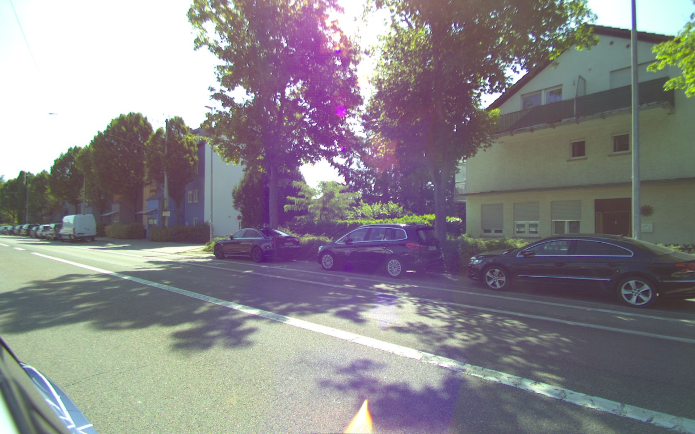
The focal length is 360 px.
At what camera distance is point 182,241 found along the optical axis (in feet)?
107

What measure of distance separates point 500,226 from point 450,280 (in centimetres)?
1038

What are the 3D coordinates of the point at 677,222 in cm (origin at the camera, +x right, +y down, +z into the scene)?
(1294, 24, 1392)

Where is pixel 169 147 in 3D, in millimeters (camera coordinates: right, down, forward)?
(-15044, -5802, 31500)

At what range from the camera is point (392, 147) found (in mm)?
13645

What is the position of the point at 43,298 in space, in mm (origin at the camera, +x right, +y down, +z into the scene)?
(-5814, 1577, 7033)

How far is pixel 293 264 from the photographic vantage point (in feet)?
49.4

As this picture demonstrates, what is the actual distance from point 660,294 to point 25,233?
6853cm

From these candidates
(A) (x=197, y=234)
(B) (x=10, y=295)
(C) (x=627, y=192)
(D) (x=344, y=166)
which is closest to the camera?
(B) (x=10, y=295)

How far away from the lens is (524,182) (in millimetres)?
18322

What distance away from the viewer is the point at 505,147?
19.1m

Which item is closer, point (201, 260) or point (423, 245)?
point (423, 245)

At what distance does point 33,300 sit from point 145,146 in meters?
36.2

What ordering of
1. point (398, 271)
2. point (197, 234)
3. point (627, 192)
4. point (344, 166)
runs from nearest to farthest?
point (398, 271)
point (627, 192)
point (197, 234)
point (344, 166)

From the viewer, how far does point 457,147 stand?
12.0m

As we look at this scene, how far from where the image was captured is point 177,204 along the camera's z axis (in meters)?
33.2

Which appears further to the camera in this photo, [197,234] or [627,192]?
[197,234]

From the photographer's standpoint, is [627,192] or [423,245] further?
[627,192]

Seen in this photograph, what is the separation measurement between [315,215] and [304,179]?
4.78 meters

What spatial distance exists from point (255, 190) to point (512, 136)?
16305mm

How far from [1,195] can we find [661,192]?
336 feet

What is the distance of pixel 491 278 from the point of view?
8.99m

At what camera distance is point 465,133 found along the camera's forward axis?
12.5 metres
